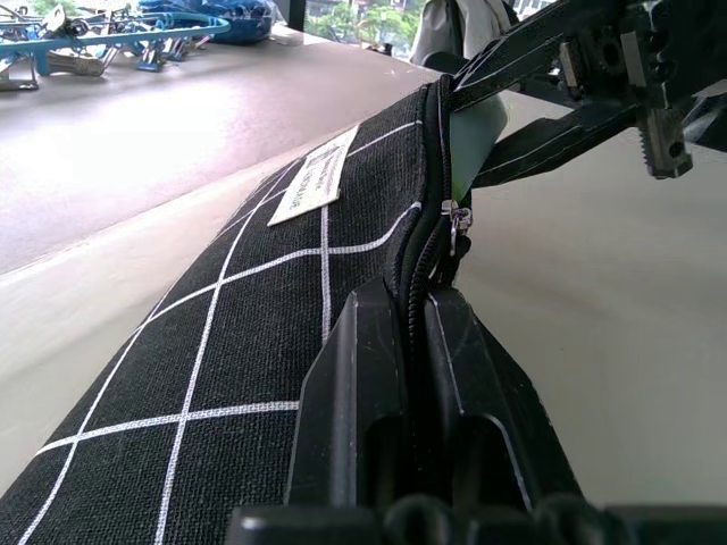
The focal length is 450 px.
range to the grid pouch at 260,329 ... 116 millimetres
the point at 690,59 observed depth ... 146 millimetres
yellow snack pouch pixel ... Not in this picture
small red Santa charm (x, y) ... Not in this picture
